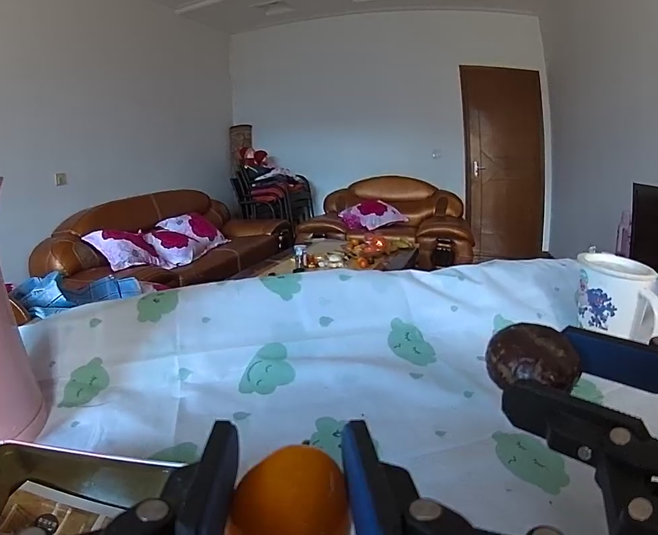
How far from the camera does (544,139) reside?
150.60 inches

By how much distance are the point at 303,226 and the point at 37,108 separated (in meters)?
2.409

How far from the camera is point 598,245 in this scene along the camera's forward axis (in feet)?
9.326

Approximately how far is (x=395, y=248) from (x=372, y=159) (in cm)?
219.9

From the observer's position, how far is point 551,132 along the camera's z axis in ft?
12.390

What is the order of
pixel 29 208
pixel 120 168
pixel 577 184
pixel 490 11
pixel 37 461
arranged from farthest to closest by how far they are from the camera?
1. pixel 490 11
2. pixel 577 184
3. pixel 120 168
4. pixel 29 208
5. pixel 37 461

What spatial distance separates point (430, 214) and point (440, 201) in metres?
0.192

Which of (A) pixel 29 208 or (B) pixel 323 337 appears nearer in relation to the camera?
(B) pixel 323 337

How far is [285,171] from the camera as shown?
4276 mm

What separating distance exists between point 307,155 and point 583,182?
286.5 centimetres

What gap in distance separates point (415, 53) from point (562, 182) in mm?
2000

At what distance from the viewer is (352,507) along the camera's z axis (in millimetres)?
88

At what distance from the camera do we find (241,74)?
175.45 inches

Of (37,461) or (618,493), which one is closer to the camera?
(618,493)

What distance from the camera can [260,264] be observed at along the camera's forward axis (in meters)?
3.014

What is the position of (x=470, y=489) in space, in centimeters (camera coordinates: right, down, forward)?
(8.7, 12.7, 20.7)

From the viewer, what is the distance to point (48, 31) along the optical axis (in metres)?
2.082

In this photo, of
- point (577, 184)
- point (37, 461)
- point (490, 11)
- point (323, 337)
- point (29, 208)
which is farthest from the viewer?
point (490, 11)

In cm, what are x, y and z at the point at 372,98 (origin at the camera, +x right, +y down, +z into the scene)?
(49.1, -184.2, 417.1)

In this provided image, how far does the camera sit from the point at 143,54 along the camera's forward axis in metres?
3.087

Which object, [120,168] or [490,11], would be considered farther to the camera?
[490,11]

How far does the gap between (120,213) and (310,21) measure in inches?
123.41

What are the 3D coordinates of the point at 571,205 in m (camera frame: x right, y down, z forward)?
(2.305, -0.663, 3.384)
